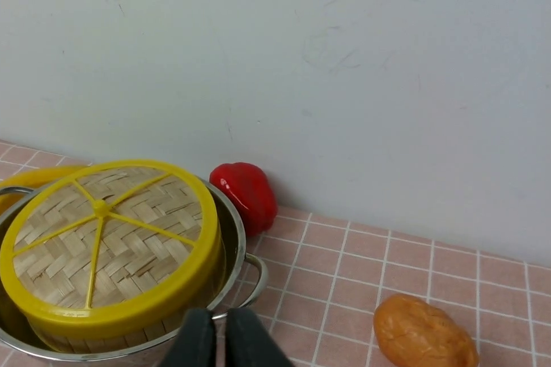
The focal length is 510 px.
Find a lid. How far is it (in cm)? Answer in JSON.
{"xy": [109, 248], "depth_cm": 48.1}
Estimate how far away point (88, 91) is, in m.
0.707
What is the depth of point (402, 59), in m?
0.499
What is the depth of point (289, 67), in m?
0.555
